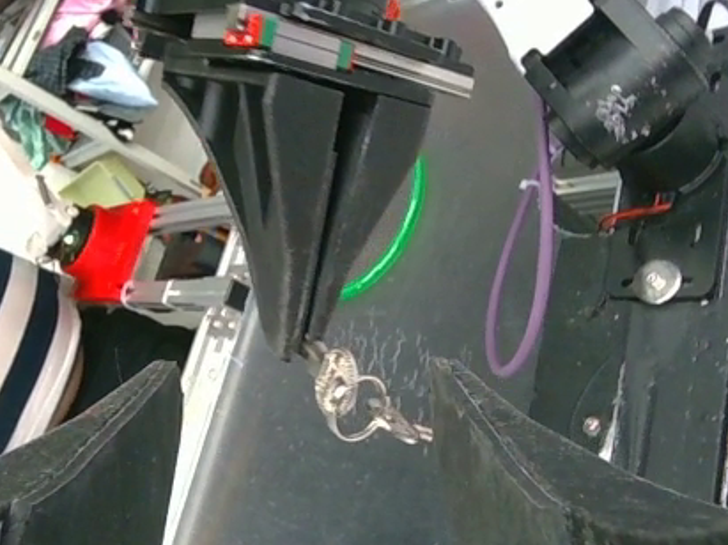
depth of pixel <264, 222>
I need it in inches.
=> About 8.1 in from the camera.
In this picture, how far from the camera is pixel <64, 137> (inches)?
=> 77.9 in or so.
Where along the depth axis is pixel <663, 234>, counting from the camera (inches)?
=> About 18.2 in.
